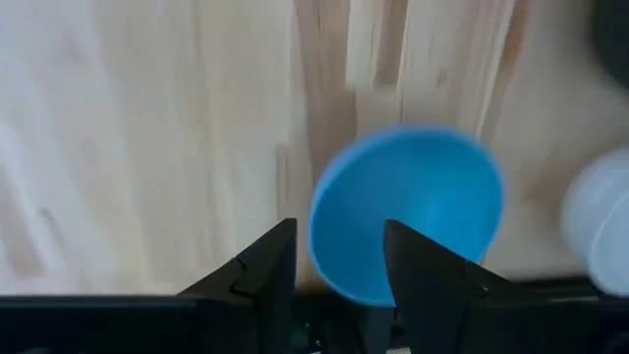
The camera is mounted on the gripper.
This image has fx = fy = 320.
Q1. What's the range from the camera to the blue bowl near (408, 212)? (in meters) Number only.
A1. 0.292

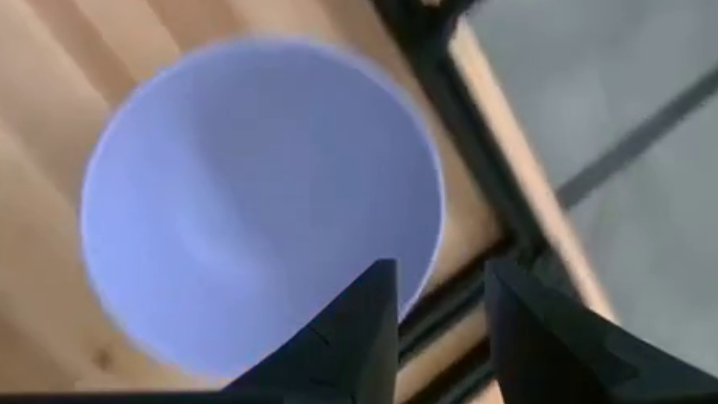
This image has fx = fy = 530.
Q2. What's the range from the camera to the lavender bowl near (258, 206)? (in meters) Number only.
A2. 0.281

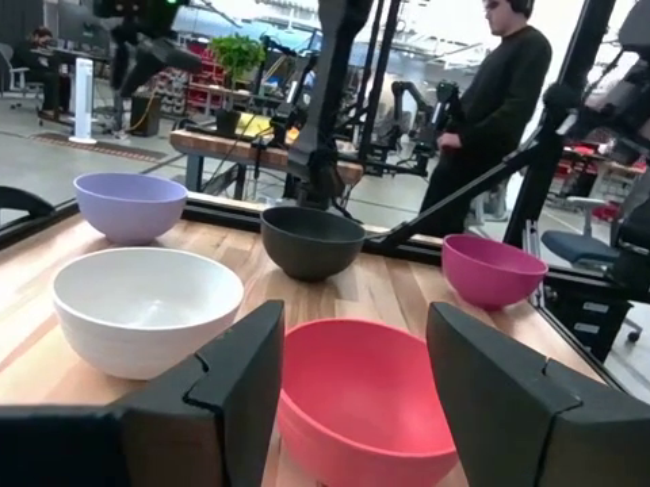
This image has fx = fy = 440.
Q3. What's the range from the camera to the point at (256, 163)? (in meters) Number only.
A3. 1.773

